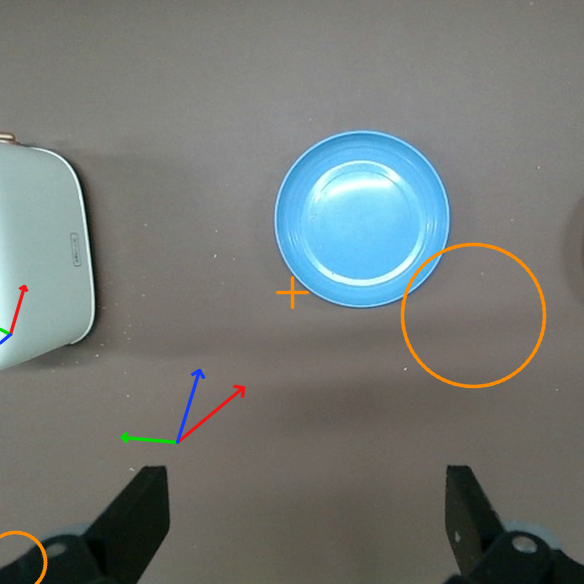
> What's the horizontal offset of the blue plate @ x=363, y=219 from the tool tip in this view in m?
right 0.038
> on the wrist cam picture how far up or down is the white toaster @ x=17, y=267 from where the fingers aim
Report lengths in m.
up 0.066
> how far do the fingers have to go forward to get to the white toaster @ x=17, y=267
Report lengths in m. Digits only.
0.278
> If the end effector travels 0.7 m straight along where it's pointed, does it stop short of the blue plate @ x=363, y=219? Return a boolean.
False
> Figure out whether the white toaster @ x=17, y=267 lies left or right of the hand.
left
